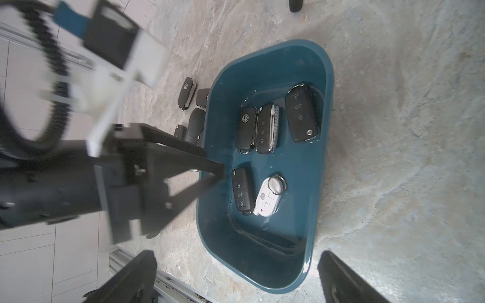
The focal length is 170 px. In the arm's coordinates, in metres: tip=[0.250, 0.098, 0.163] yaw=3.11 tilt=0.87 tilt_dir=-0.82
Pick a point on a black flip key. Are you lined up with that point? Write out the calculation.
Black flip key: pixel (248, 114)
Spot straight below the gripper: (315, 216)
Error right in the image ≈ -0.083 m
Error up in the image ≈ 0.133 m
Image right, in the arm's axes = (cos(yaw), sin(yaw)) = (cos(3.11), sin(3.11)) = (-1.000, 0.032)
Image up, in the arm's axes = (-sin(yaw), cos(yaw)) = (-0.032, -1.000)
Move = error right × image right + error up × image up = -0.083 × (-1.000, 0.032) + 0.133 × (-0.032, -1.000) = (0.079, -0.136) m
Goal = tip + move = (0.250, 0.098) + (0.079, -0.136) = (0.329, -0.038) m
Distance to move = √(0.079² + (-0.136)²) = 0.157 m
Lined up (within 0.02 m)? 0.157 ≥ 0.02, so no
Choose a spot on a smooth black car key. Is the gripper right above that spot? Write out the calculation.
Smooth black car key: pixel (268, 115)
Spot straight below the gripper: (315, 216)
Error right in the image ≈ -0.047 m
Error up in the image ≈ 0.124 m
Image right, in the arm's axes = (cos(yaw), sin(yaw)) = (cos(3.11), sin(3.11)) = (-1.000, 0.032)
Image up, in the arm's axes = (-sin(yaw), cos(yaw)) = (-0.032, -1.000)
Move = error right × image right + error up × image up = -0.047 × (-1.000, 0.032) + 0.124 × (-0.032, -1.000) = (0.043, -0.126) m
Goal = tip + move = (0.250, 0.098) + (0.043, -0.126) = (0.293, -0.028) m
Distance to move = √(0.043² + (-0.126)²) = 0.133 m
Lined up (within 0.02 m)? 0.133 ≥ 0.02, so no
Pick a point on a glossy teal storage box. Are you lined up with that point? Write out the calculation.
Glossy teal storage box: pixel (265, 247)
Spot straight below the gripper: (315, 216)
Error right in the image ≈ -0.067 m
Error up in the image ≈ -0.050 m
Image right, in the arm's axes = (cos(yaw), sin(yaw)) = (cos(3.11), sin(3.11)) = (-1.000, 0.032)
Image up, in the arm's axes = (-sin(yaw), cos(yaw)) = (-0.032, -1.000)
Move = error right × image right + error up × image up = -0.067 × (-1.000, 0.032) + (-0.050) × (-0.032, -1.000) = (0.069, 0.048) m
Goal = tip + move = (0.250, 0.098) + (0.069, 0.048) = (0.319, 0.146) m
Distance to move = √(0.069² + 0.048²) = 0.084 m
Lined up (within 0.02 m)? 0.084 ≥ 0.02, so no
